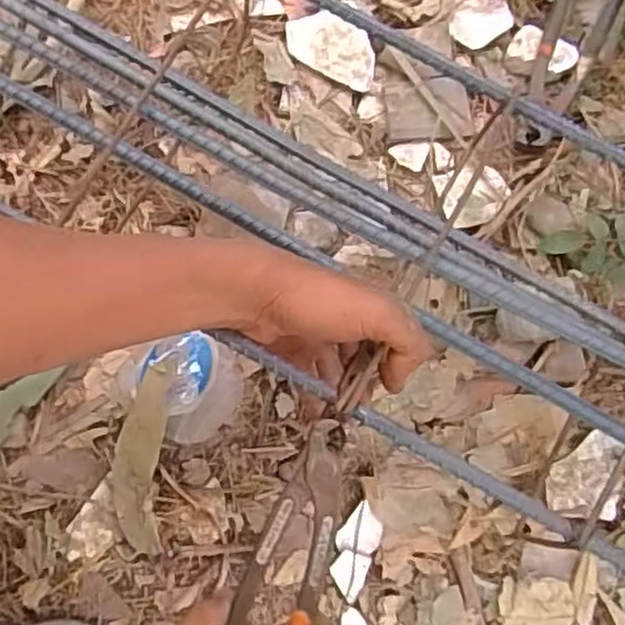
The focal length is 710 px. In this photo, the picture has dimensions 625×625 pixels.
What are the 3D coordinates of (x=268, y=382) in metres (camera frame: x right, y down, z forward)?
(-0.034, 0.055, 0.554)

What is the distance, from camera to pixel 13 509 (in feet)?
1.685

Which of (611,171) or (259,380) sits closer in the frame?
(259,380)

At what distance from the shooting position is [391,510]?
54.5cm

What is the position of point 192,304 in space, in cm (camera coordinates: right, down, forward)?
(-6.2, -0.4, 36.6)

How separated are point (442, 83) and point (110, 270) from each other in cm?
40.4

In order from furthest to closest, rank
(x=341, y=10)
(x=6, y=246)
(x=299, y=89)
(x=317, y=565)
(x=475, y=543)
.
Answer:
(x=299, y=89)
(x=475, y=543)
(x=341, y=10)
(x=317, y=565)
(x=6, y=246)

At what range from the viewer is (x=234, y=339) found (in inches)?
16.16

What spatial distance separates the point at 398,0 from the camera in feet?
2.081

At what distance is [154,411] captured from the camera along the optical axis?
516 mm

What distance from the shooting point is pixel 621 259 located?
59.0 centimetres

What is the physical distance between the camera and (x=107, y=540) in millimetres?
519

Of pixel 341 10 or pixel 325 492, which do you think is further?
pixel 341 10

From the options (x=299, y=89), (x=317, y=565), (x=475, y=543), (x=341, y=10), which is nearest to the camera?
(x=317, y=565)

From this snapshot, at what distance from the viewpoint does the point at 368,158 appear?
0.609 m

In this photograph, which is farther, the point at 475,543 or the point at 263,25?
the point at 263,25

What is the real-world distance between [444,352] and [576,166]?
0.207 metres

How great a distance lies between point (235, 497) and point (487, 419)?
200mm

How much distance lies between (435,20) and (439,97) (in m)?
0.078

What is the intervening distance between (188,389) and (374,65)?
0.325m

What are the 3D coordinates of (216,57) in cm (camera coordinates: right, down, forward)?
(-8.4, -22.3, 61.3)

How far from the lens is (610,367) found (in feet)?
1.928

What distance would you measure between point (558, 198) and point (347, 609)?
0.380 meters
